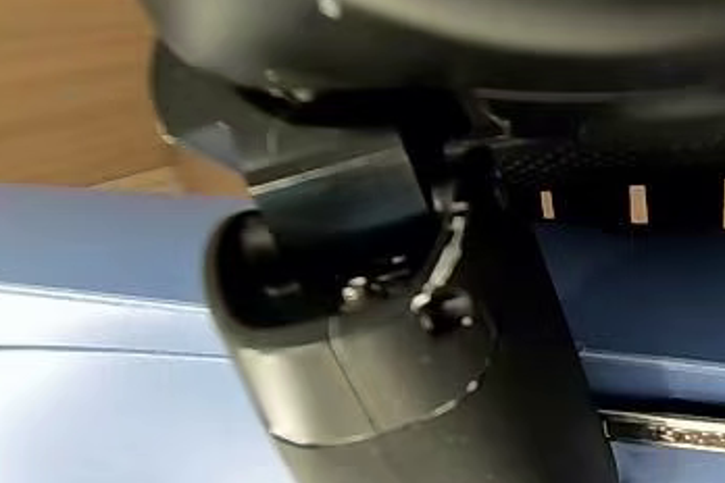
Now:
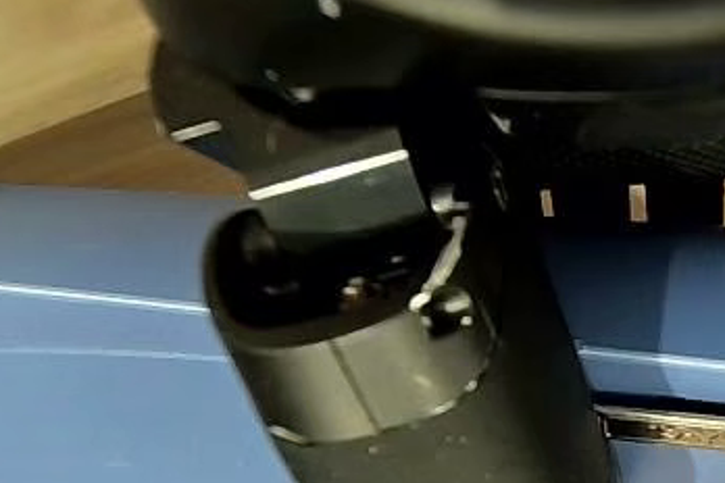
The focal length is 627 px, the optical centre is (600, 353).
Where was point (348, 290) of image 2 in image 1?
on the gripper
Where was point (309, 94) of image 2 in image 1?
on the gripper
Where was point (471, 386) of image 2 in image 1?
on the gripper
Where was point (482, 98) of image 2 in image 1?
on the gripper
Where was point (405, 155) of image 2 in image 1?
on the gripper
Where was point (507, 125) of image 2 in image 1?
on the gripper
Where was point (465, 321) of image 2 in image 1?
on the gripper
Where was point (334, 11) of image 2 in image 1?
on the gripper
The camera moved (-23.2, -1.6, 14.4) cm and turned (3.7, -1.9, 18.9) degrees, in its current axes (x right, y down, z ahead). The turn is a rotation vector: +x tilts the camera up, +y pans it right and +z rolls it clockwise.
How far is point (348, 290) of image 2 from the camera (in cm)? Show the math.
Match in image 1: it moves with the camera, so can't triangulate
Depth by eye ≈ 5.6 cm
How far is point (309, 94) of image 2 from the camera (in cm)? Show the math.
Match in image 1: it moves with the camera, so can't triangulate
Depth by eye ≈ 5.5 cm
